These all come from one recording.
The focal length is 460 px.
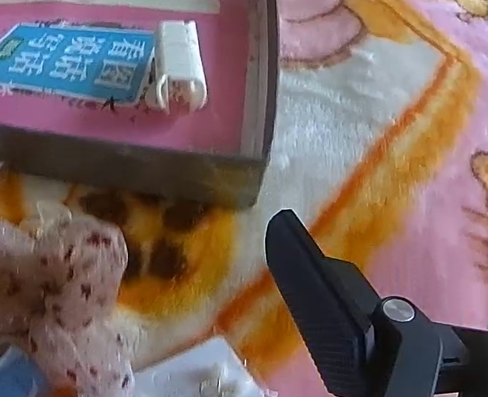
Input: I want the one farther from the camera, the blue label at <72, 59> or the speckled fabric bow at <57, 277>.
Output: the blue label
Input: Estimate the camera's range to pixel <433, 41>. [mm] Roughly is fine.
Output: roughly 372 mm
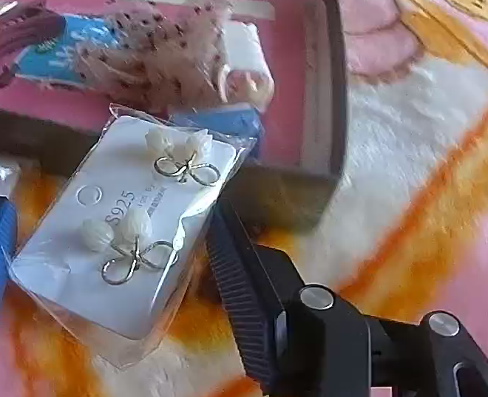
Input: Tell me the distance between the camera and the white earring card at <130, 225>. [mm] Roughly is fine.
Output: roughly 113 mm
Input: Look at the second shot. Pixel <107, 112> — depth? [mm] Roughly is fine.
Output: roughly 242 mm
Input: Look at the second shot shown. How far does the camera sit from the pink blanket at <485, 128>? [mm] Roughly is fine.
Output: roughly 285 mm
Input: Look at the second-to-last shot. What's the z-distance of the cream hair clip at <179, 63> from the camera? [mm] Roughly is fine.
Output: roughly 242 mm
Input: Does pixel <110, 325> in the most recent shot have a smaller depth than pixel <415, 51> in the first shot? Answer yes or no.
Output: yes
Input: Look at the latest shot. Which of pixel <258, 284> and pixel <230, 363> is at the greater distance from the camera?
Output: pixel <230, 363>
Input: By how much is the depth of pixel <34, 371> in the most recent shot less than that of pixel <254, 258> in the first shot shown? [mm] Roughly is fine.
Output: 65 mm
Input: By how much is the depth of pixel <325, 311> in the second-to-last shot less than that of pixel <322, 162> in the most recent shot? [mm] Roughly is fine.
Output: 136 mm
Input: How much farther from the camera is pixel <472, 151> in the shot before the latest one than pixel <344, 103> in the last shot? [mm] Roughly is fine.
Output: 67 mm
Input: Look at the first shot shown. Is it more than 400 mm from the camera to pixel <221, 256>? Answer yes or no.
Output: no
